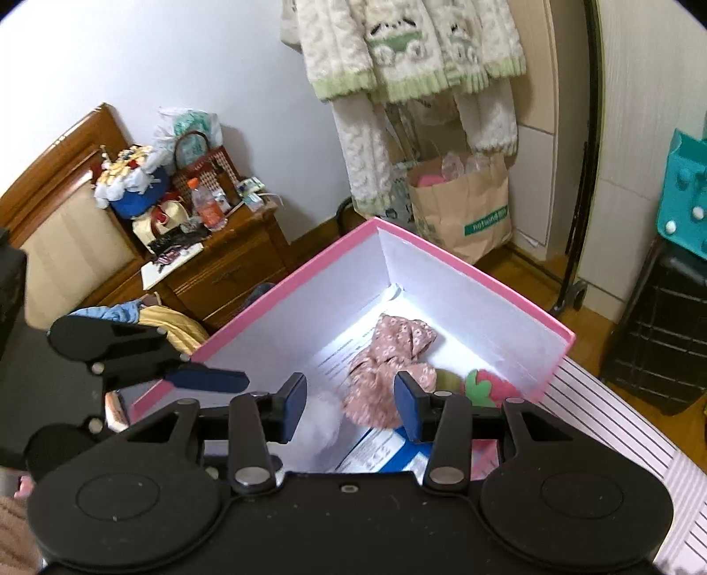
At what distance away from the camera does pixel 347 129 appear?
2.329ft

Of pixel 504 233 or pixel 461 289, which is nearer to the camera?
pixel 461 289

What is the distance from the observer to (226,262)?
94.6 centimetres

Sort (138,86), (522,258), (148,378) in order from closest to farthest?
(148,378), (138,86), (522,258)

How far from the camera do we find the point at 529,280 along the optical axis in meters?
1.080

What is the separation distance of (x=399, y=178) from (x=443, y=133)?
0.316m

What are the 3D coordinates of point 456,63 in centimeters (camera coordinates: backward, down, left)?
(-59.4, -58.3, -25.7)

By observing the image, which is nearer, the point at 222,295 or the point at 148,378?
the point at 148,378

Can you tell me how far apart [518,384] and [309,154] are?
50.12 inches

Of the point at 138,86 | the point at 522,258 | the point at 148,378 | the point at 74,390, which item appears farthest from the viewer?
the point at 522,258

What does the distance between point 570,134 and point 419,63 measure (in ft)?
1.902

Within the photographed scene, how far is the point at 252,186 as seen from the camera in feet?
3.393

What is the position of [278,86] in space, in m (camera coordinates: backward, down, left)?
(-1.029, -0.844, 0.267)

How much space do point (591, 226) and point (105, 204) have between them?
1.475m

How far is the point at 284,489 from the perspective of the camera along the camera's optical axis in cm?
5.4

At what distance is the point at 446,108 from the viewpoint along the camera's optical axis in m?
0.977

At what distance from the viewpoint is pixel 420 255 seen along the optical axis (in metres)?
0.280

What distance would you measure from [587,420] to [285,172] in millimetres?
1320

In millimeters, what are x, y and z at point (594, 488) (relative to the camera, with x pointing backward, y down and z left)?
(-42, 34, -46)

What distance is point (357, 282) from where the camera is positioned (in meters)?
0.334

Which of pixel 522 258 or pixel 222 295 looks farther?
pixel 522 258

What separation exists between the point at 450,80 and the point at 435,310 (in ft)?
2.045

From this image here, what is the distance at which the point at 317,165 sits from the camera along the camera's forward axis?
1321 mm
